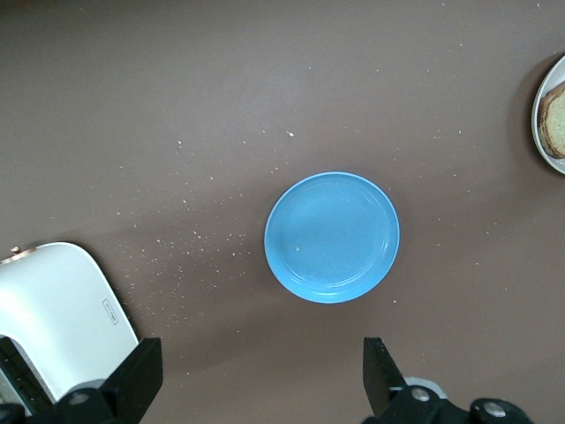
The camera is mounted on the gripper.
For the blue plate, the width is 0.20 metres.
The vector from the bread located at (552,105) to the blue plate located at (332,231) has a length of 0.37 metres.
